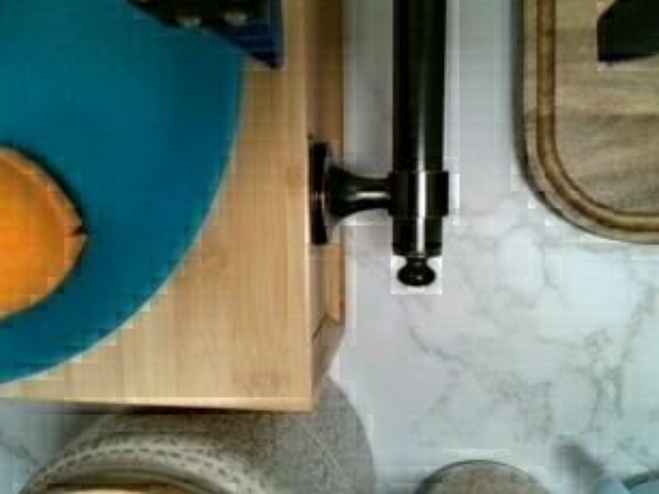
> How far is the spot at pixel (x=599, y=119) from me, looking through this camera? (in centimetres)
32.9 centimetres.
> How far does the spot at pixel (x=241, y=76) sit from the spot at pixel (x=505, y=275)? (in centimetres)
20.5 centimetres.
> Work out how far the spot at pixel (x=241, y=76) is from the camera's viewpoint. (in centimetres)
21.3 centimetres.
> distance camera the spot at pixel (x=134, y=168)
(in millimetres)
236 millimetres.
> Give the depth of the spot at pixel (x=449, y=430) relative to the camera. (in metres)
0.377 metres.
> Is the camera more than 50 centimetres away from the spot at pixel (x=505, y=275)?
Nope.
